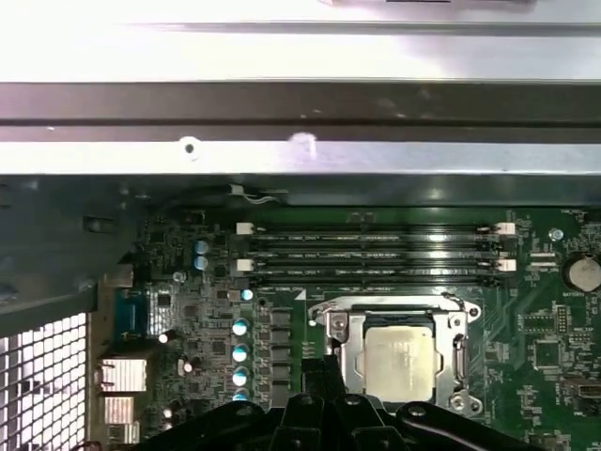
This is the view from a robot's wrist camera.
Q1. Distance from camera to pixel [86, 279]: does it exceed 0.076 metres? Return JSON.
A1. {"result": true}

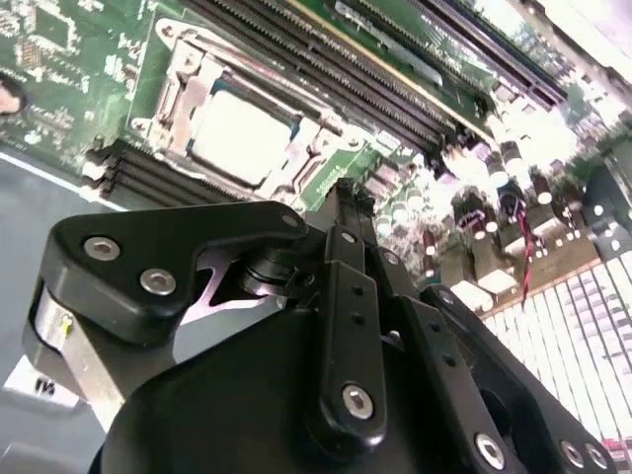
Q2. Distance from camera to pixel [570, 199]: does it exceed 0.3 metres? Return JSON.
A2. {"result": false}

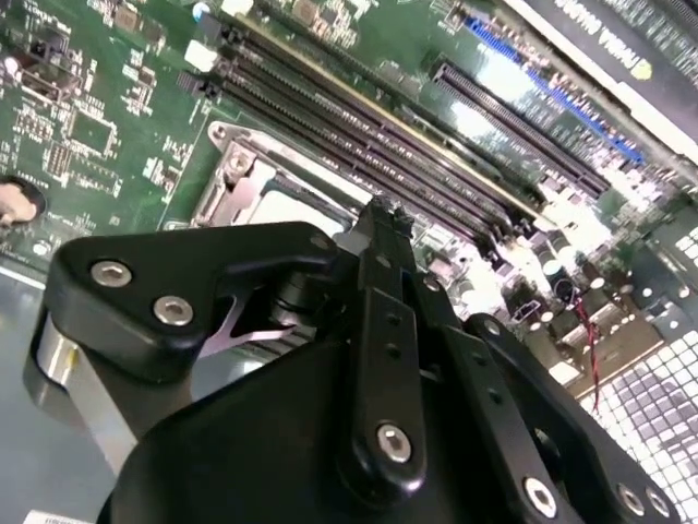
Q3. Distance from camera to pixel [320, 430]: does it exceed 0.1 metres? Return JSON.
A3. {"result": false}

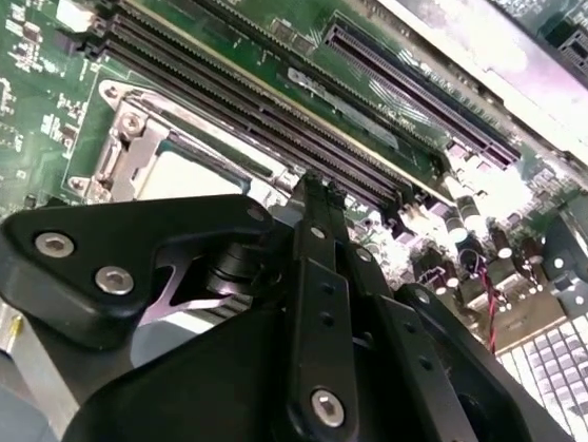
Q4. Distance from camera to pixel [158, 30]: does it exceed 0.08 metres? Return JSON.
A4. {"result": true}

